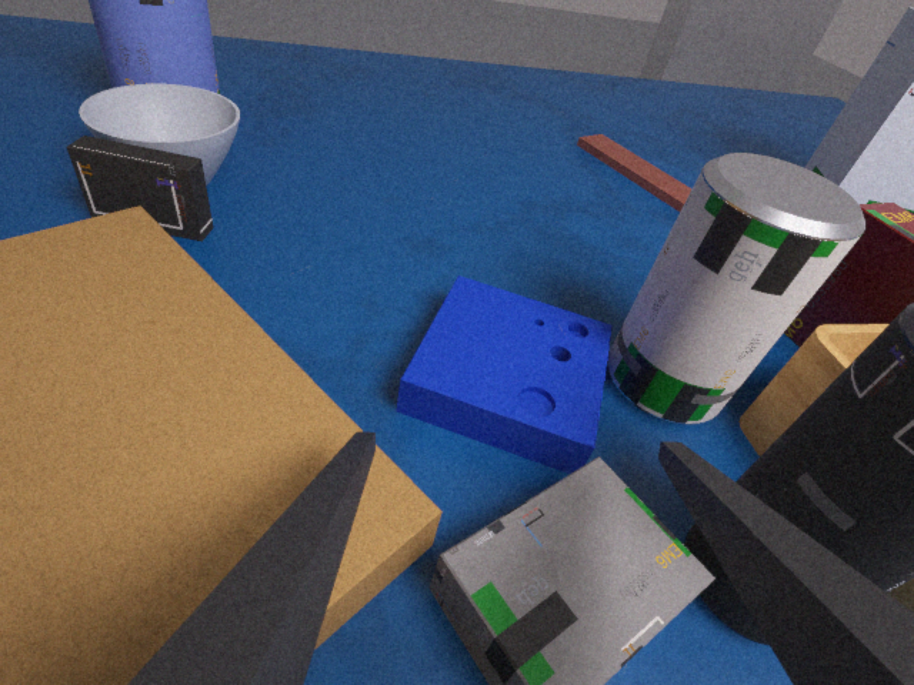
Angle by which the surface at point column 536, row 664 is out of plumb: 90 degrees
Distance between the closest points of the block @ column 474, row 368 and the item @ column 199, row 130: 176 millimeters
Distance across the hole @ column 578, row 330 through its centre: 11 millimeters
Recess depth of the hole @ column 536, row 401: 4 millimeters
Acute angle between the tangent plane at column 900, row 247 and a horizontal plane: 90 degrees
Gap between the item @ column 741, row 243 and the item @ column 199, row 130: 269 millimeters
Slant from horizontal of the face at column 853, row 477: 90 degrees
